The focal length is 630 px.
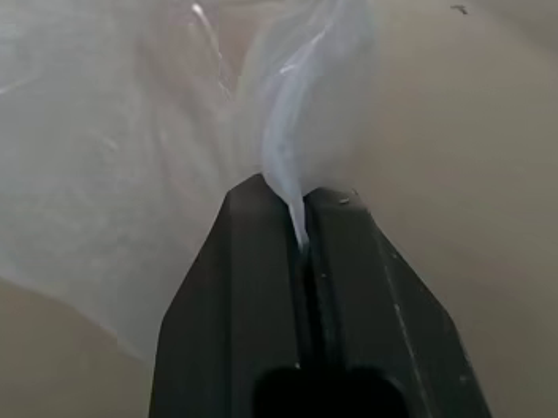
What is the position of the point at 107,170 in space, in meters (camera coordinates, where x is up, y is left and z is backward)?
(0.007, 0.030, -0.108)

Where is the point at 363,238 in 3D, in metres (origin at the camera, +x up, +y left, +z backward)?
(-0.003, -0.010, -0.076)

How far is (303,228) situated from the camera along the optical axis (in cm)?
7.8

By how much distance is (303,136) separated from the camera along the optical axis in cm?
8.5

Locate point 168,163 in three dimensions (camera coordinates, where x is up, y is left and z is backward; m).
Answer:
(0.008, 0.019, -0.110)

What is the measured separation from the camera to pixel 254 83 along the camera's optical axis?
0.09 meters

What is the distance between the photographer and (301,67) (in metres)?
0.09

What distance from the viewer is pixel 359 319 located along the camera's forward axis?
0.218 ft

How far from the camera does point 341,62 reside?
90 millimetres

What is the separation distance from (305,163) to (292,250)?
15 mm

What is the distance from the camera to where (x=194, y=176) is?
0.11 m

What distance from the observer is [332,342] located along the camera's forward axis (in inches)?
2.59

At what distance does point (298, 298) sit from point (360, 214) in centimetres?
1.6

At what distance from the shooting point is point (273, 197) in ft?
0.27
